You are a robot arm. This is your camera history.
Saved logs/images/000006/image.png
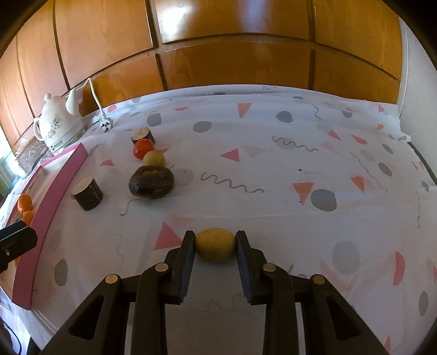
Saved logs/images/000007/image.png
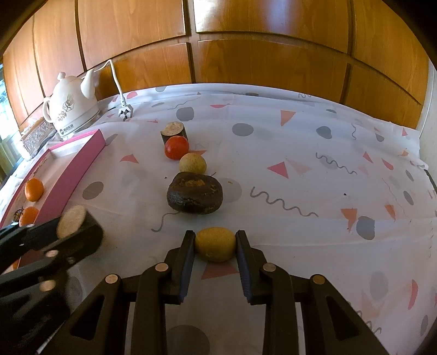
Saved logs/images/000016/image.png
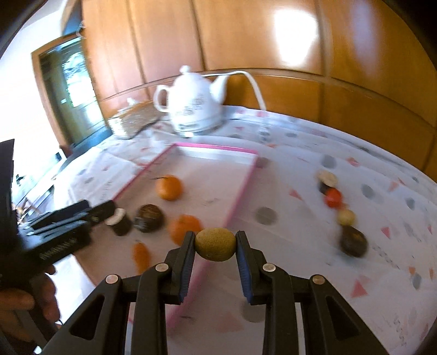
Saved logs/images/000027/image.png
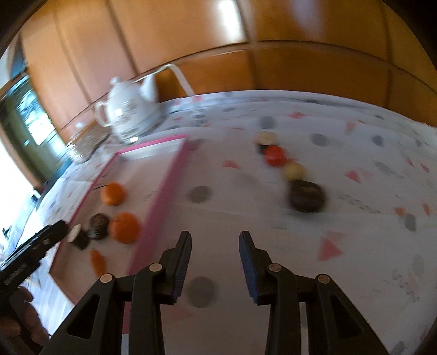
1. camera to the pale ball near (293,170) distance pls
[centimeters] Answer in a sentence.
Along the camera's viewing axis, the pale ball near (293,170) is 18.7 centimetres out.
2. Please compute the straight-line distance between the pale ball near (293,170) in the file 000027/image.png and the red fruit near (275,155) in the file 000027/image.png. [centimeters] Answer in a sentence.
Between the pale ball near (293,170) in the file 000027/image.png and the red fruit near (275,155) in the file 000027/image.png, the distance is 3.6 centimetres.
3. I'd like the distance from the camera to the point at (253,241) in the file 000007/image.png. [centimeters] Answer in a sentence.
The point at (253,241) in the file 000007/image.png is at a depth of 12.3 centimetres.
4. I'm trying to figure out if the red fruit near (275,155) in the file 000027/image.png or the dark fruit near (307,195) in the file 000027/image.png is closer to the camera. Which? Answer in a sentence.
Of the dark fruit near (307,195) in the file 000027/image.png and the red fruit near (275,155) in the file 000027/image.png, the one nearer the lens is the dark fruit.
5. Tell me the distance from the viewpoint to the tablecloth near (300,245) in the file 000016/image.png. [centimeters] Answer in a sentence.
The tablecloth near (300,245) in the file 000016/image.png lies at roughly 17.8 centimetres from the camera.
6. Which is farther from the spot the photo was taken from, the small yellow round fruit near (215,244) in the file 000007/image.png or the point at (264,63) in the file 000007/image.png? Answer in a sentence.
From the camera's viewpoint, the farther of the small yellow round fruit near (215,244) in the file 000007/image.png and the point at (264,63) in the file 000007/image.png is the point at (264,63) in the file 000007/image.png.
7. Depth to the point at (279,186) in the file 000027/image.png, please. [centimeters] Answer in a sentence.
The point at (279,186) in the file 000027/image.png appears at a camera distance of 19.7 centimetres.
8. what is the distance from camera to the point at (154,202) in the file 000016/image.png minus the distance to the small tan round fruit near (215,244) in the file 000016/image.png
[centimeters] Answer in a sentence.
Subtracting the depth of the small tan round fruit near (215,244) in the file 000016/image.png from that of the point at (154,202) in the file 000016/image.png gives 15.7 centimetres.
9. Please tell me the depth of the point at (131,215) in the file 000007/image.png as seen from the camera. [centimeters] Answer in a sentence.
The distance between the lens and the point at (131,215) in the file 000007/image.png is 14.1 centimetres.
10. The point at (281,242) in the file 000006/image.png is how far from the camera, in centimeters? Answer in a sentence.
Measured from the camera, the point at (281,242) in the file 000006/image.png is 12.0 centimetres away.
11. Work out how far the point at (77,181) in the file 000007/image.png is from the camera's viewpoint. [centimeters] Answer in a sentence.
The estimated depth of the point at (77,181) in the file 000007/image.png from the camera is 17.2 centimetres.
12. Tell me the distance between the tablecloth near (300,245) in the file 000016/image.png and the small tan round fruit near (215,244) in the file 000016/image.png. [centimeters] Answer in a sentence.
A straight line from the tablecloth near (300,245) in the file 000016/image.png to the small tan round fruit near (215,244) in the file 000016/image.png would be 13.1 centimetres long.
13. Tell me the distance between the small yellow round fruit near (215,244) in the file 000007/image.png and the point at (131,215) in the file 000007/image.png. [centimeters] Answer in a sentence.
In the real scene, the small yellow round fruit near (215,244) in the file 000007/image.png and the point at (131,215) in the file 000007/image.png are separated by 8.5 centimetres, point to point.
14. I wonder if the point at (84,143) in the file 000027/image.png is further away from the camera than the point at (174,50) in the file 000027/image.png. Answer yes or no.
yes
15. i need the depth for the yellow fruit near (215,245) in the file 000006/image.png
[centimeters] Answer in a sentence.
The yellow fruit near (215,245) in the file 000006/image.png sits 10.6 centimetres from the camera.
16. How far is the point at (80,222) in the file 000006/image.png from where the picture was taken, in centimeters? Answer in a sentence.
The distance between the lens and the point at (80,222) in the file 000006/image.png is 14.7 centimetres.
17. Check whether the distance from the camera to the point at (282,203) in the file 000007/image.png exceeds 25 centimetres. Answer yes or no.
no
